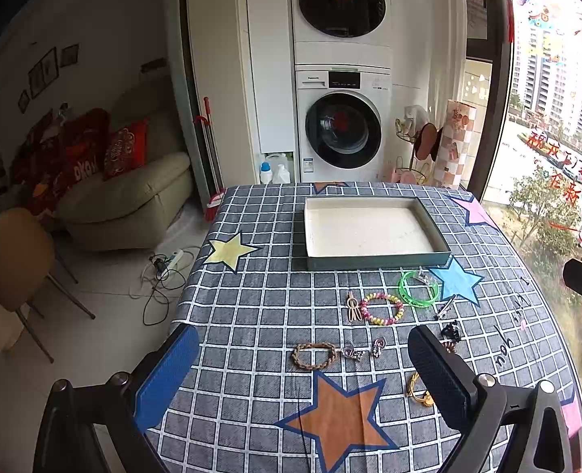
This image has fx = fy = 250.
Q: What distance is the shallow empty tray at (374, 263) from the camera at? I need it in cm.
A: 43.6
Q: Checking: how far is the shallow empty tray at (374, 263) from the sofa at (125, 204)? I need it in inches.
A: 45.9
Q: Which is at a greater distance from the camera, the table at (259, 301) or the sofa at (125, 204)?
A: sofa
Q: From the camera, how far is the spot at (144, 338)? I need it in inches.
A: 36.9
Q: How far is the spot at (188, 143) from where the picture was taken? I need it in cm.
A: 130.0
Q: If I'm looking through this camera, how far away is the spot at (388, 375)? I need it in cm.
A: 28.9
